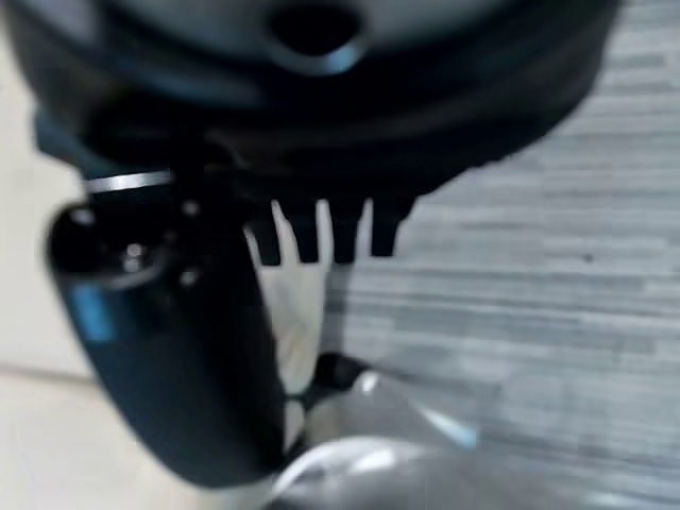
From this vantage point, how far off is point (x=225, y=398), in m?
0.062 metres

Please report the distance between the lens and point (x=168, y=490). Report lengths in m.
0.206 metres

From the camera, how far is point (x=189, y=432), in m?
0.062 metres

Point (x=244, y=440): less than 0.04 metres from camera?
no

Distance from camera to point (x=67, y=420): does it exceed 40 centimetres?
no

